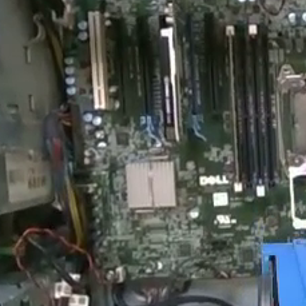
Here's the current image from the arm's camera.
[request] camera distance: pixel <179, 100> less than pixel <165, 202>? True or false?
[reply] true
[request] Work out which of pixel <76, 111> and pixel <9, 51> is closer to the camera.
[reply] pixel <9, 51>
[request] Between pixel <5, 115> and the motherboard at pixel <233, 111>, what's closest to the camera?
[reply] pixel <5, 115>
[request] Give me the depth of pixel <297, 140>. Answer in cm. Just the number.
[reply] 46.7
